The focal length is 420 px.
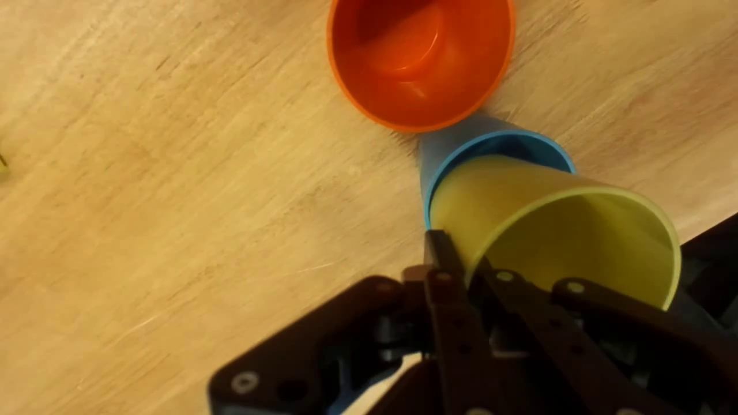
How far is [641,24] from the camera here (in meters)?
0.255

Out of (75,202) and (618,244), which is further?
(75,202)

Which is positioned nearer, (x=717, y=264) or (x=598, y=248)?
(x=598, y=248)

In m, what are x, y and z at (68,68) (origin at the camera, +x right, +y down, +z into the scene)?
(-0.175, -0.082, 0.245)

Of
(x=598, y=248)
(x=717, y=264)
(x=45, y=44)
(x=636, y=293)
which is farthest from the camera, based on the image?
(x=717, y=264)

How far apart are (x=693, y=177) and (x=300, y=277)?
0.977 feet

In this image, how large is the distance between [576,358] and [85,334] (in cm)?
37.2

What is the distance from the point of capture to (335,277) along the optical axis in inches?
12.86

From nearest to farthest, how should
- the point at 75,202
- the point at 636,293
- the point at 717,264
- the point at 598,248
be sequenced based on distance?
the point at 636,293, the point at 598,248, the point at 75,202, the point at 717,264

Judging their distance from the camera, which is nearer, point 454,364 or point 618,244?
point 454,364

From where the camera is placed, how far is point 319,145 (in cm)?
27.7

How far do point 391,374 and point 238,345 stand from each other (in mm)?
261

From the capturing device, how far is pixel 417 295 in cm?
12.7

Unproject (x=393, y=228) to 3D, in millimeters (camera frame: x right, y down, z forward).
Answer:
(17, 14, 310)

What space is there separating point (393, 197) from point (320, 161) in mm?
57

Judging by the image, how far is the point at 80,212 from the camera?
28.7 cm

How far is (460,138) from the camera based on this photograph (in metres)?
0.207

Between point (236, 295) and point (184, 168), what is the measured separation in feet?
0.356

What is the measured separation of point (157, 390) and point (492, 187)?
0.352 m

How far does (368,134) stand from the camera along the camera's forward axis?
275mm

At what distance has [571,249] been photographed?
19.7 cm

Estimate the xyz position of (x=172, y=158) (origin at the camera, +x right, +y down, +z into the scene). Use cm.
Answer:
(-12.8, -3.3, 27.4)

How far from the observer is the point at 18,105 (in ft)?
0.829
